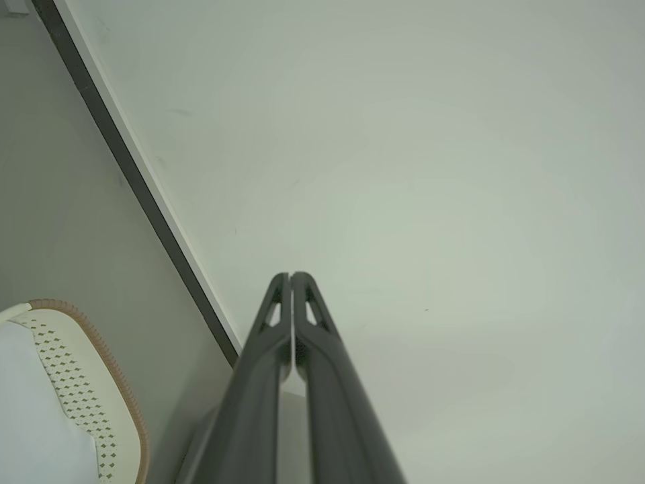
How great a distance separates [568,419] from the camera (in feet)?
3.360

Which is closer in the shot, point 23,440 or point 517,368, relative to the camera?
point 23,440

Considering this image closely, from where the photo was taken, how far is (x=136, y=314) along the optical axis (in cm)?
65.2

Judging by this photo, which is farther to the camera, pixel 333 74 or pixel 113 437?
pixel 333 74

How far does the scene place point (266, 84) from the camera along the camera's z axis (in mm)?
622

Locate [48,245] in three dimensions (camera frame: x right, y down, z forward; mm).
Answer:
(-452, 5, 487)

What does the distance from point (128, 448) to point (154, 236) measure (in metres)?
0.485

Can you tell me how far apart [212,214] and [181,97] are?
0.254 m

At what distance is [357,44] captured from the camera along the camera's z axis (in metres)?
0.593

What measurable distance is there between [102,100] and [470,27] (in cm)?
69.6

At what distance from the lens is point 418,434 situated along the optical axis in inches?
43.13

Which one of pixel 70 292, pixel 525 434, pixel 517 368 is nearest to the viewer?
pixel 70 292

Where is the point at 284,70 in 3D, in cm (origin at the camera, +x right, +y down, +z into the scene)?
(-7.0, -31.7, 61.2)

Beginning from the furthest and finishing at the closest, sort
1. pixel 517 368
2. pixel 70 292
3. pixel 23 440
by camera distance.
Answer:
pixel 517 368
pixel 70 292
pixel 23 440

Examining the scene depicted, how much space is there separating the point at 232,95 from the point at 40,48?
14.41 inches

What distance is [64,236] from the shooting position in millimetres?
522

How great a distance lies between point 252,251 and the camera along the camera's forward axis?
2.598 ft

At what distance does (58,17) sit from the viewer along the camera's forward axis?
55.4 centimetres

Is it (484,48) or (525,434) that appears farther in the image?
(525,434)

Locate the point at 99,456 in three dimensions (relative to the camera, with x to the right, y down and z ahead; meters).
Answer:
(-0.317, 0.307, 0.413)

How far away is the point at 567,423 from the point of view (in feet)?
3.388

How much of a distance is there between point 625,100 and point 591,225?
24.5cm

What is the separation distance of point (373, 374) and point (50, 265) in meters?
0.847
